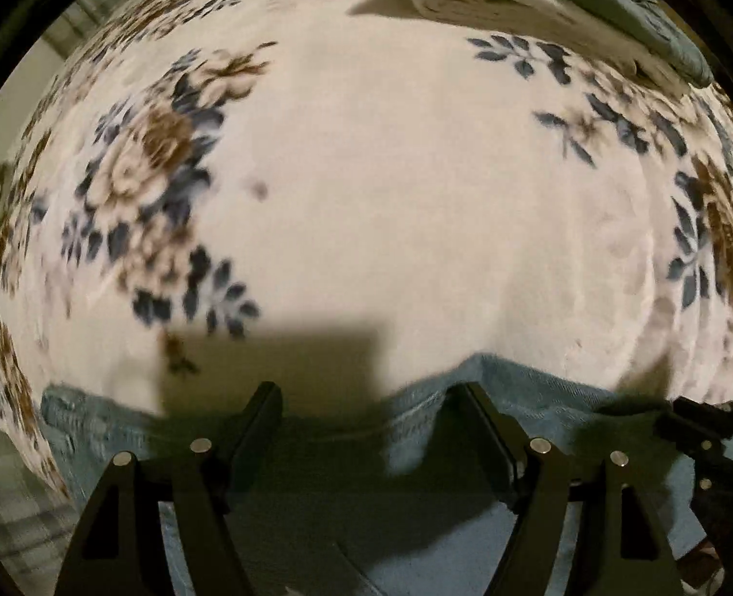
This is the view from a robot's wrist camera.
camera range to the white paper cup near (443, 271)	not found
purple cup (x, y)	not in this picture
